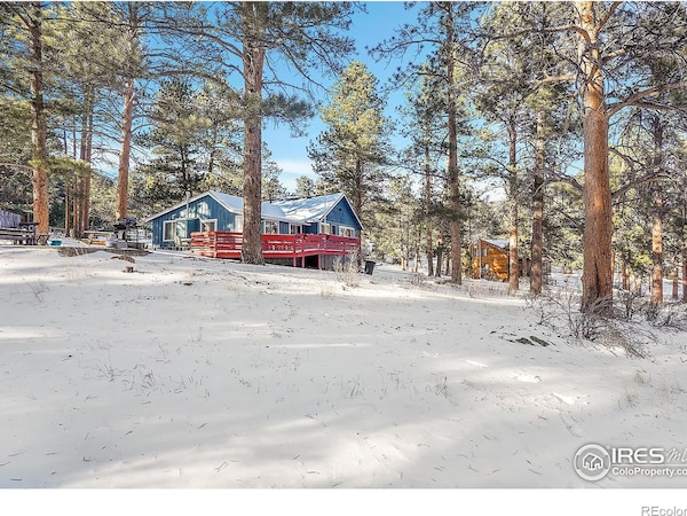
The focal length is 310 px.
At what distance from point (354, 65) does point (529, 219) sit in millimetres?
18648

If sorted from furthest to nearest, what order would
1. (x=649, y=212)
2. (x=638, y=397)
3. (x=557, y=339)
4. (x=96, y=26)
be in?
1. (x=649, y=212)
2. (x=96, y=26)
3. (x=557, y=339)
4. (x=638, y=397)

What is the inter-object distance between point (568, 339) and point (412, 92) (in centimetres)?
1680

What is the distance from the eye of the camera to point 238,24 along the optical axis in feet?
22.6

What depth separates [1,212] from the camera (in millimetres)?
16971

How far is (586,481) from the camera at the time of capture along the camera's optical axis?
7.26 feet

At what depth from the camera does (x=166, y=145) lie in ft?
83.8

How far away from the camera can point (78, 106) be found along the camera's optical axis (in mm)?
11683

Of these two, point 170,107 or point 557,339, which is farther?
point 170,107

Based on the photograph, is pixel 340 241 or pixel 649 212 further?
pixel 340 241

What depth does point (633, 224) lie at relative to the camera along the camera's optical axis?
76.1 feet

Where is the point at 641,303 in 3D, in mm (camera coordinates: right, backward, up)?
(7560, -7859, -1148)

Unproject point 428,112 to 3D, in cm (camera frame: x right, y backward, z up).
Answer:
(357, -1311, 606)

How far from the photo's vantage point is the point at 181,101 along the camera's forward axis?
11.7 m

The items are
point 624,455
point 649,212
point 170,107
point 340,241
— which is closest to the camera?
point 624,455

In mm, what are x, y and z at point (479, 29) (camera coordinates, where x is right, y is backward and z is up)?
(3067, -7062, 5162)

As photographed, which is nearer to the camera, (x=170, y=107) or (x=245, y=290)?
(x=245, y=290)

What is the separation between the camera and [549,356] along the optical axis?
14.9ft

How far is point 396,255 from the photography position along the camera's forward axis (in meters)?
64.1

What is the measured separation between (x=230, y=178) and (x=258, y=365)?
26521mm

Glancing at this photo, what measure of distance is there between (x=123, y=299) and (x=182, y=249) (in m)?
18.5

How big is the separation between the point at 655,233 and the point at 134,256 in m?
22.6

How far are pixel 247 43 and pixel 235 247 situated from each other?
10.3m
